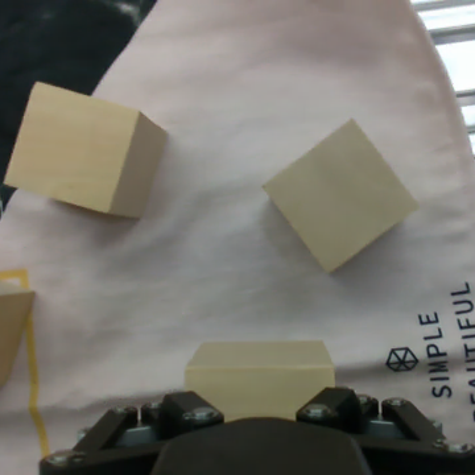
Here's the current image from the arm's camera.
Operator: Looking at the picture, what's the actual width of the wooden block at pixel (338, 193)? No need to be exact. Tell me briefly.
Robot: About 2in across.
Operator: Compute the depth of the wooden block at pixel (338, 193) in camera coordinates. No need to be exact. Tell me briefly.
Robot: Somewhere near 12in.
